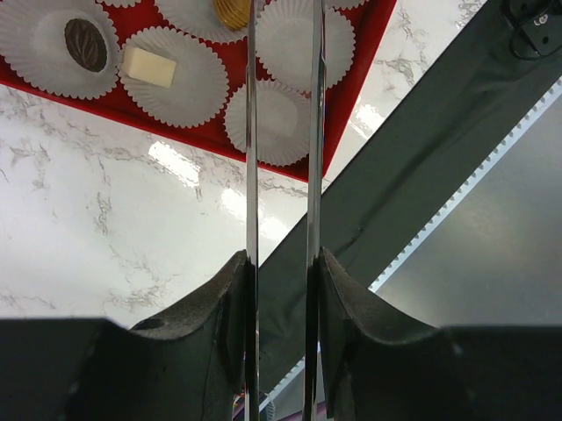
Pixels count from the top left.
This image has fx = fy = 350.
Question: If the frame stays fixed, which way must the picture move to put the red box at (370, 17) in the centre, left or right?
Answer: left

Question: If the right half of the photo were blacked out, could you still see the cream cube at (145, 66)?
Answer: yes

